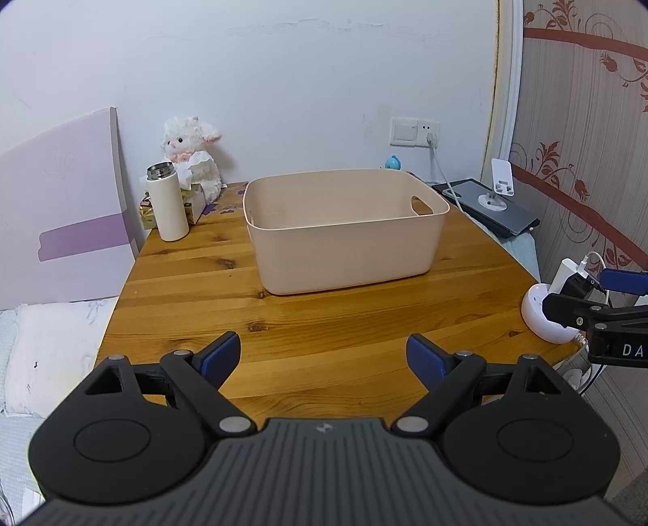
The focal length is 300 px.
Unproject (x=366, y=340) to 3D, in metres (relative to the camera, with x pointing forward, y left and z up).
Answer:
(0.366, -0.052, -0.095)

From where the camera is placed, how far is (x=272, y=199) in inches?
20.66

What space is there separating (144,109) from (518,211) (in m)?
1.109

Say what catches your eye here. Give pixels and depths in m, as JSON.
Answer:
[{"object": "white flask", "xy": [167, 202], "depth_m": 0.507}, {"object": "plush lamb", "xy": [190, 158], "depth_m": 0.626}, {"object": "wooden table", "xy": [324, 324], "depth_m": 0.387}, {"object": "beige bin", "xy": [344, 231], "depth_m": 0.366}]

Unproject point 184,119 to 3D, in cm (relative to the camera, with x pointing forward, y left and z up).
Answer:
(60.0, 33.2, 34.2)

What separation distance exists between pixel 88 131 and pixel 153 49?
0.270m

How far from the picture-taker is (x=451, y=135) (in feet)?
2.838

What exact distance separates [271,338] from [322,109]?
63.9 cm

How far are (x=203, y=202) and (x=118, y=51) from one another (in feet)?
1.650

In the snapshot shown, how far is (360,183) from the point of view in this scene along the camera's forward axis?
548 mm

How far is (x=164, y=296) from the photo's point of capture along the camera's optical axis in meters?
0.422

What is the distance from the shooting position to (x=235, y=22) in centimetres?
54.9

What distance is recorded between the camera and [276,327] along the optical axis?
1.252ft

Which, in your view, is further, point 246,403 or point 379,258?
point 379,258

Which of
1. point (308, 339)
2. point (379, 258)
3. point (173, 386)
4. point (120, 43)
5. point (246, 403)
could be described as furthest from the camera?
point (120, 43)

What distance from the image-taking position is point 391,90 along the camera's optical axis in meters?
0.747

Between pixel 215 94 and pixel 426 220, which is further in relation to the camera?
pixel 215 94

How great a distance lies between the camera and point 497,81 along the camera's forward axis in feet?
2.502
